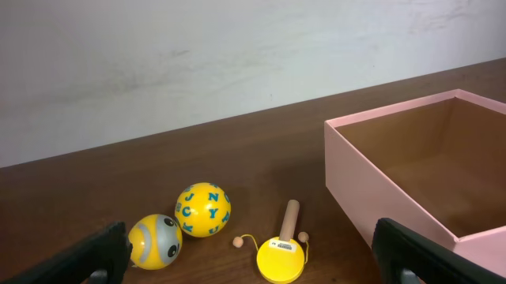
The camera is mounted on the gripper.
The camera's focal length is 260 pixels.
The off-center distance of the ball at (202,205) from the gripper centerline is 5.6 centimetres left.
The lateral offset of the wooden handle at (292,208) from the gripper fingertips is 4.8 centimetres right.
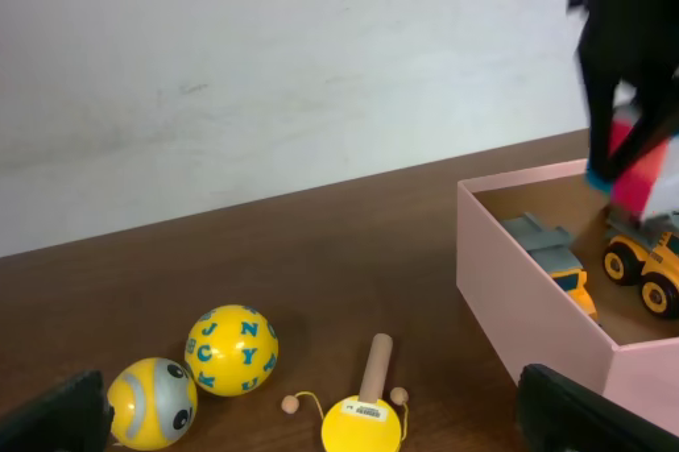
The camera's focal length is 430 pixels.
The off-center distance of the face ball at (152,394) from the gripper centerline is 10.0 centimetres left.
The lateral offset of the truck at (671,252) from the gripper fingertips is 24.9 centimetres right.
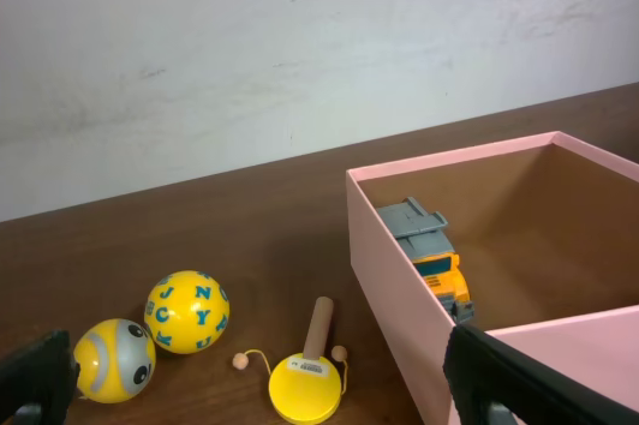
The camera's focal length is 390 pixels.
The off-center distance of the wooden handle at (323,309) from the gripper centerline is 4.8 centimetres right.
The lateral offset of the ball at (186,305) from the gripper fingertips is 5.6 centimetres left.
